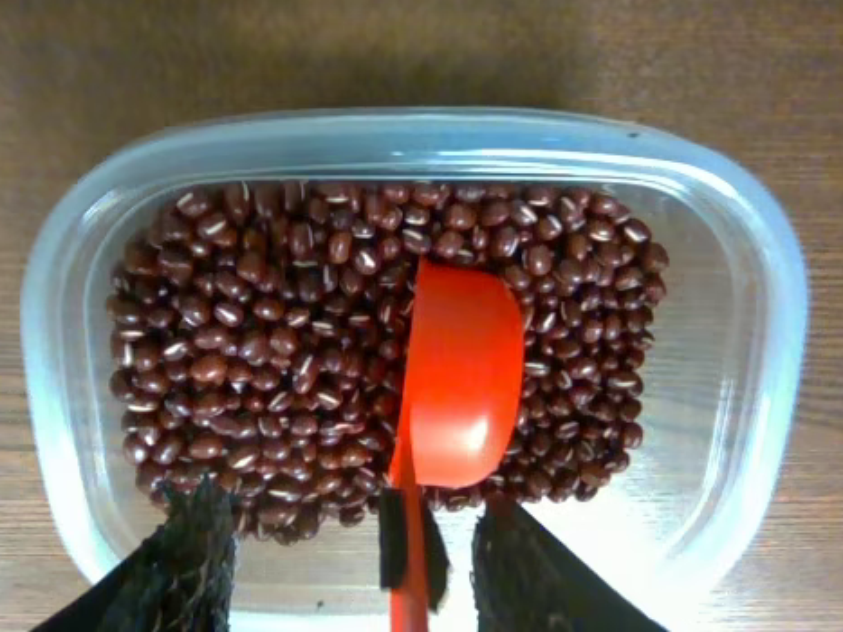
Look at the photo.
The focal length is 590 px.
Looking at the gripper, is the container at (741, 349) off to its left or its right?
right
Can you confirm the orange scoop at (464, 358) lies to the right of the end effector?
yep
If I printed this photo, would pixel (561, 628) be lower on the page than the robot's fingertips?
yep
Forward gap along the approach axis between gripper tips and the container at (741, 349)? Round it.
around 4 cm
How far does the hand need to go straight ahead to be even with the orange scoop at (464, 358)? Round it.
around 4 cm
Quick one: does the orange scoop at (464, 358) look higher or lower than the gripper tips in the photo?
higher
